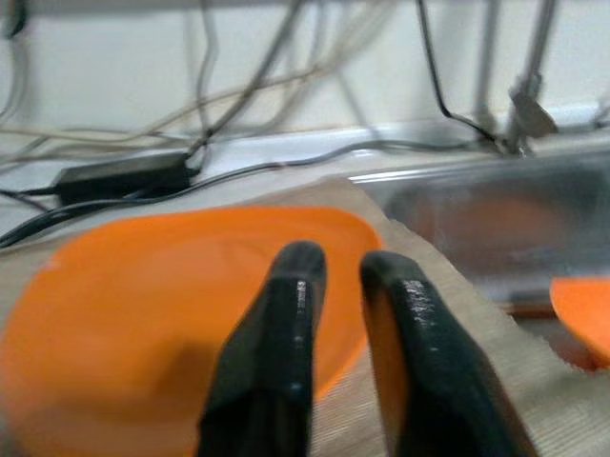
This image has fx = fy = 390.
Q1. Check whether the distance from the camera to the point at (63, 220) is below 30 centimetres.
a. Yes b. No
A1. b. No

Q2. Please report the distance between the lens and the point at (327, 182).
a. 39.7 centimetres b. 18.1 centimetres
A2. a. 39.7 centimetres

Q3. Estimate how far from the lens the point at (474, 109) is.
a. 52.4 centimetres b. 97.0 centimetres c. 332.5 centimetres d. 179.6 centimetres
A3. a. 52.4 centimetres

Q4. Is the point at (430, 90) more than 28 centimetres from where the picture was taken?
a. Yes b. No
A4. a. Yes

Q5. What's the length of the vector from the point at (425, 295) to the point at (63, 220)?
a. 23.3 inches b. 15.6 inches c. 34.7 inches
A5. b. 15.6 inches

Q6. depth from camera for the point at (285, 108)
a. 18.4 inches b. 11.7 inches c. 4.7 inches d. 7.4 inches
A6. a. 18.4 inches

